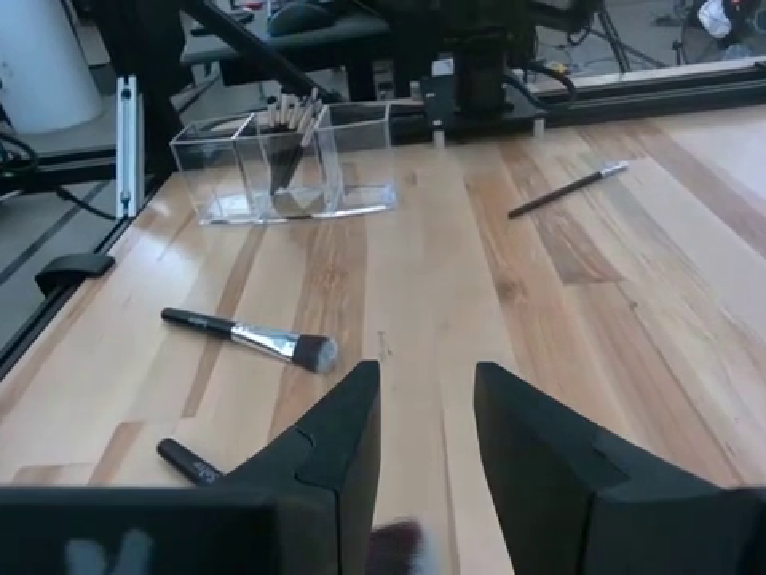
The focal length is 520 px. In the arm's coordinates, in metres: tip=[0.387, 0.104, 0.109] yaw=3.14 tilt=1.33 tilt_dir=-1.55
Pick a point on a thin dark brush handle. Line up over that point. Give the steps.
Thin dark brush handle: pixel (201, 321)
Going straight down, the gripper lands: below the picture
Gap right in the picture ≈ -0.136 m
Gap up in the picture ≈ 0.186 m
Picture right, in the arm's axes = (cos(yaw), sin(yaw)) = (cos(3.14), sin(3.14)) = (-1.000, 0.002)
Picture up, in the arm's axes = (-sin(yaw), cos(yaw)) = (-0.002, -1.000)
Move = gap right · picture right + gap up · picture up = -0.136 · (-1.000, 0.002) + 0.186 · (-0.002, -1.000) = (0.136, -0.186) m
Goal = tip + move = (0.387, 0.104) + (0.136, -0.186) = (0.523, -0.082) m
Length of the move = √(0.136² + (-0.186)²) = 0.230 m
Lined up already (within 0.02 m)? 0.230 ≥ 0.02, so no
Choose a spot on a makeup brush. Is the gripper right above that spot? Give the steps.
Makeup brush: pixel (307, 350)
Going straight down, the gripper lands: below the picture
Gap right in the picture ≈ -0.062 m
Gap up in the picture ≈ 0.147 m
Picture right, in the arm's axes = (cos(yaw), sin(yaw)) = (cos(3.14), sin(3.14)) = (-1.000, 0.002)
Picture up, in the arm's axes = (-sin(yaw), cos(yaw)) = (-0.002, -1.000)
Move = gap right · picture right + gap up · picture up = -0.062 · (-1.000, 0.002) + 0.147 · (-0.002, -1.000) = (0.062, -0.147) m
Goal = tip + move = (0.387, 0.104) + (0.062, -0.147) = (0.449, -0.043) m
Length of the move = √(0.062² + (-0.147)²) = 0.160 m
Lined up (within 0.02 m)? 0.160 ≥ 0.02, so no
